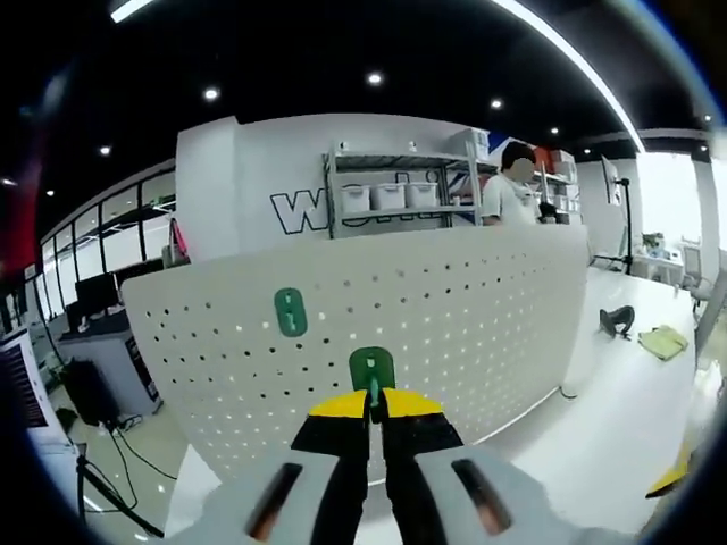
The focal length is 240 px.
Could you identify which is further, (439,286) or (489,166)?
(489,166)

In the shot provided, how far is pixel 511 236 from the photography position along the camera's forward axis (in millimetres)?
254

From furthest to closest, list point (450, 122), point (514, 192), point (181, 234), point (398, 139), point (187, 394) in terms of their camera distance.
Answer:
point (450, 122) → point (398, 139) → point (181, 234) → point (514, 192) → point (187, 394)

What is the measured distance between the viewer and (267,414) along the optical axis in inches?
8.36

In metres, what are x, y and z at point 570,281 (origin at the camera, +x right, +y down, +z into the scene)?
(0.359, 0.005, 0.317)

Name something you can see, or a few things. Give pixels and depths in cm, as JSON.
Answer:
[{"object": "mounted green plate", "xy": [290, 312], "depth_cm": 20.0}, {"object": "pegboard", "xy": [454, 329], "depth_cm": 25.2}, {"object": "green hook", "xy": [372, 369], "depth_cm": 12.9}]

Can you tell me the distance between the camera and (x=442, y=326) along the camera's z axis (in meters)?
0.246

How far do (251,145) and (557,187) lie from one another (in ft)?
16.197

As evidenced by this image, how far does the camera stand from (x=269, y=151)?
2.203 metres

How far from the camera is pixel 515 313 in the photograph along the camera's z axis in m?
0.279

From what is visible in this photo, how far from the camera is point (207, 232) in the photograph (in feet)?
6.466

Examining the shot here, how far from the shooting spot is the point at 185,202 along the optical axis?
5.992ft

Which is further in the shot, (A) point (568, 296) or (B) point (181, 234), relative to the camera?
(B) point (181, 234)

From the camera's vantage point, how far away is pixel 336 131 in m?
2.365

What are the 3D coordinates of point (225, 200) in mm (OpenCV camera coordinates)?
(-1424, -769, 1979)

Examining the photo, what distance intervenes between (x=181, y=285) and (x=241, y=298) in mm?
63

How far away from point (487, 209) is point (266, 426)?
1.663 m

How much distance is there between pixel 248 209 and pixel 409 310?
255.1 centimetres
